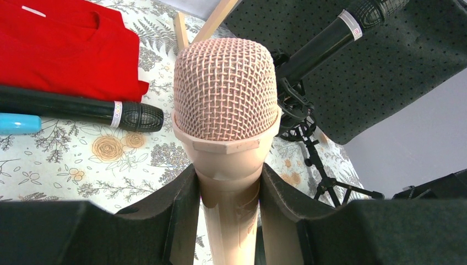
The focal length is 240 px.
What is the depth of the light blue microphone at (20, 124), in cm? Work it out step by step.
Real span ≈ 2.1 cm
Opposite edges: (20, 114), (20, 133)
Apparent span = 133 - 114 = 19 px
Distance = focal length * real span / apparent span = 240 * 2.1 / 19 = 26.5 cm
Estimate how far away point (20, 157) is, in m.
0.26
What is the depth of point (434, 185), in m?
0.27
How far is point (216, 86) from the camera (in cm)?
8.5
